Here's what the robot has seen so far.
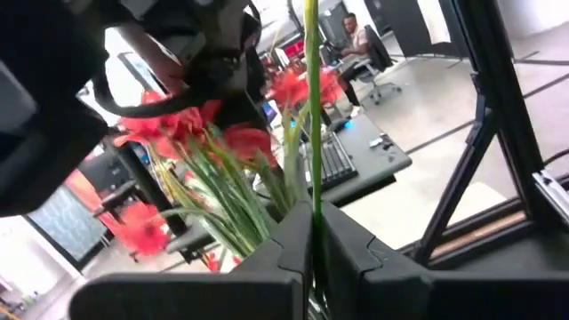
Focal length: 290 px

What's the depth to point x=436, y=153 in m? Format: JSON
{"result_m": 2.345}

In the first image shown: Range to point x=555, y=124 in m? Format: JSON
{"result_m": 1.921}

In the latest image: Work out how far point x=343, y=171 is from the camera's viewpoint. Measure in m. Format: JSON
{"result_m": 0.835}

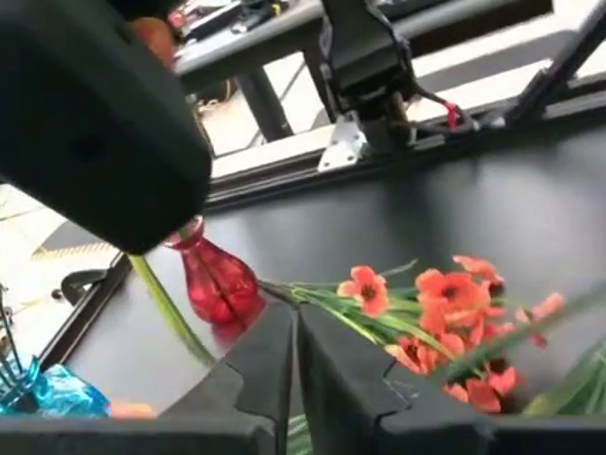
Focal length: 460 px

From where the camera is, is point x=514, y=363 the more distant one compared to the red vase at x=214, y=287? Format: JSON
{"result": false}

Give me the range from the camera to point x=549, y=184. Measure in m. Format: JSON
{"result_m": 0.425}

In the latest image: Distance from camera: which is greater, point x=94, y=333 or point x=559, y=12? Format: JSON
{"result": "point x=559, y=12"}

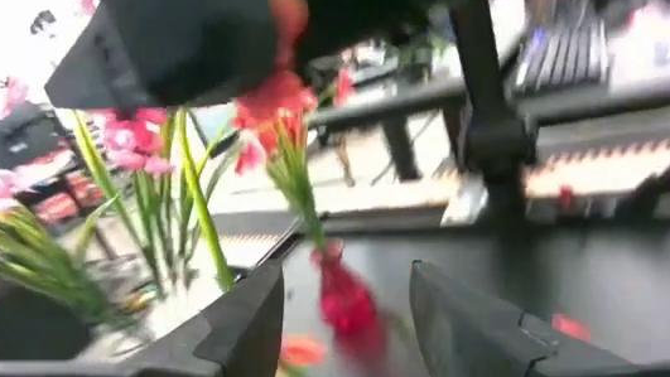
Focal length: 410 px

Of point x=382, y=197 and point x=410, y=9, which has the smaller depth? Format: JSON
{"result": "point x=410, y=9"}

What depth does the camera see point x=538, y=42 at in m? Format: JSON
{"result_m": 1.071}

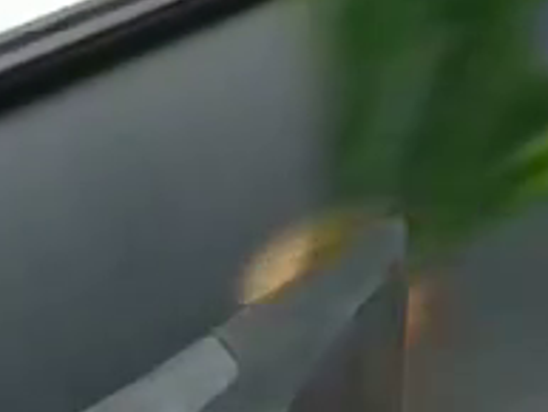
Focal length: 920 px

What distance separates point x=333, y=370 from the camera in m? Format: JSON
{"result_m": 0.075}

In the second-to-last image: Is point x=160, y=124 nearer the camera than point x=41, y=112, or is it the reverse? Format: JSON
{"result": "point x=160, y=124"}

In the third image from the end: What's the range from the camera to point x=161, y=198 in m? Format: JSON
{"result_m": 0.088}

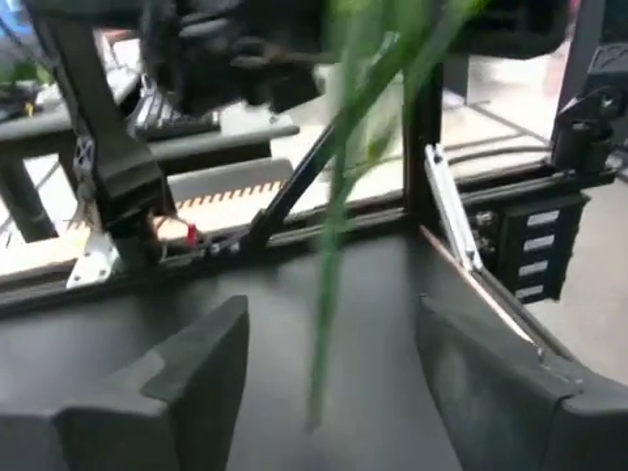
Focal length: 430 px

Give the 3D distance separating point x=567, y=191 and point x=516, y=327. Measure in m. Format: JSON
{"result_m": 0.297}

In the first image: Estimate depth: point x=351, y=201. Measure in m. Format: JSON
{"result_m": 0.802}

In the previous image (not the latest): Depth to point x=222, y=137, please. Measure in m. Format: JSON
{"result_m": 0.407}

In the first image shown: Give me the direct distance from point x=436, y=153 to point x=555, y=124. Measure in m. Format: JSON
{"result_m": 0.748}

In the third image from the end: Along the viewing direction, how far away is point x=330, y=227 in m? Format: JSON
{"result_m": 0.726}

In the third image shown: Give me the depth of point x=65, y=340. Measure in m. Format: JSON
{"result_m": 2.289}

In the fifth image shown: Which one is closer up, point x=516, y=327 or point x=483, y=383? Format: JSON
{"result": "point x=483, y=383"}

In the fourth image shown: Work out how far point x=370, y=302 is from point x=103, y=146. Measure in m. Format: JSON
{"result_m": 0.328}

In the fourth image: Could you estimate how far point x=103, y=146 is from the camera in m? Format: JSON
{"result_m": 0.401}

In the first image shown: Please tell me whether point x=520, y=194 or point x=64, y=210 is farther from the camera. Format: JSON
{"result": "point x=64, y=210"}

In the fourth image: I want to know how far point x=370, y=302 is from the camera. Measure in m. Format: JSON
{"result_m": 0.084}

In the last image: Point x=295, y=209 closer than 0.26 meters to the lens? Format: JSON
{"result": false}

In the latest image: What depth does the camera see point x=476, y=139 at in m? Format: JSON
{"result_m": 2.972}

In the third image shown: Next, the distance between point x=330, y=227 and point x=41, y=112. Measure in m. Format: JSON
{"result_m": 2.999}

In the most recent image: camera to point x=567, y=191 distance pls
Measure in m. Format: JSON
{"result_m": 0.588}

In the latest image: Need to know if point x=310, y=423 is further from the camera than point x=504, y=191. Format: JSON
{"result": false}

